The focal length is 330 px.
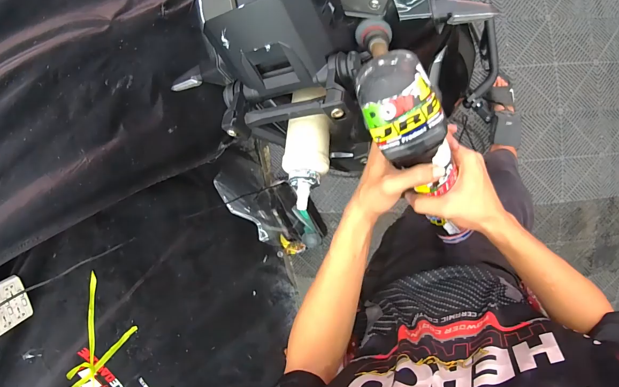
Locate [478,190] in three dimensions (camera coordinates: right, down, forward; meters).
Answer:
(0.192, 0.000, 0.343)

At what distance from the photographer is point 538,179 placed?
1158 mm

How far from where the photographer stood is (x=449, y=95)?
538mm

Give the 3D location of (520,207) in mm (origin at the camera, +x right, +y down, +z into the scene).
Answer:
(420, 38, 566)

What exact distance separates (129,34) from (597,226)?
203.2 centimetres

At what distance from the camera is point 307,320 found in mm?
406

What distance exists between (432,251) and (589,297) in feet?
0.96

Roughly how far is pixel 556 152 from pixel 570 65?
37.8cm

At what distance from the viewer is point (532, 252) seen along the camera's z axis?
1.056 ft

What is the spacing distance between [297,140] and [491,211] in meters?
0.26

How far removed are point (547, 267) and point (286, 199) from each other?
1369 millimetres

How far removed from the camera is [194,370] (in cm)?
119.4

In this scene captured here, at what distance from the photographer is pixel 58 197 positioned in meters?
0.73

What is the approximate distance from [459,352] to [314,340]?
18.3 cm

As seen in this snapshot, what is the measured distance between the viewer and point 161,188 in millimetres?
1121

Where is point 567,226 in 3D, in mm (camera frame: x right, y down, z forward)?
(1140, 186, 1145)

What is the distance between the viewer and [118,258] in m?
0.97

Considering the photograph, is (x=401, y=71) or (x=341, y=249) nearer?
(x=401, y=71)

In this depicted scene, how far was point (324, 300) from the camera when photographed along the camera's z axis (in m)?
0.40
